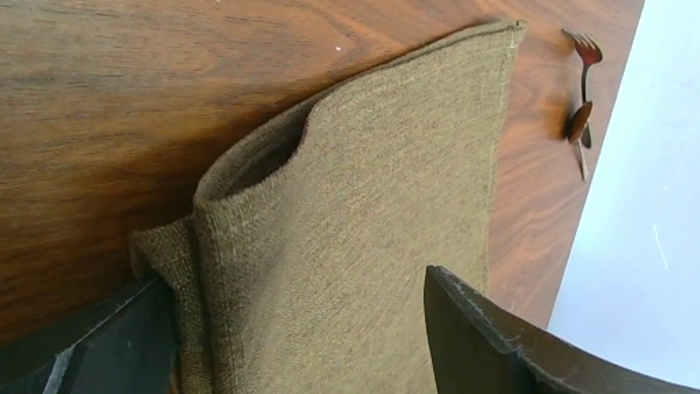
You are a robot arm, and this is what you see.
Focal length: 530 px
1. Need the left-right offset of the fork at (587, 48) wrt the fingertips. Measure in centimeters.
21 cm right
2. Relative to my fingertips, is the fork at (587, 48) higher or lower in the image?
higher
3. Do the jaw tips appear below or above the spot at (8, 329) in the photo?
above
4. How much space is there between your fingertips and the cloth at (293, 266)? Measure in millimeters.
36 mm
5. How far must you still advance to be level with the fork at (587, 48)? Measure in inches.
11 in
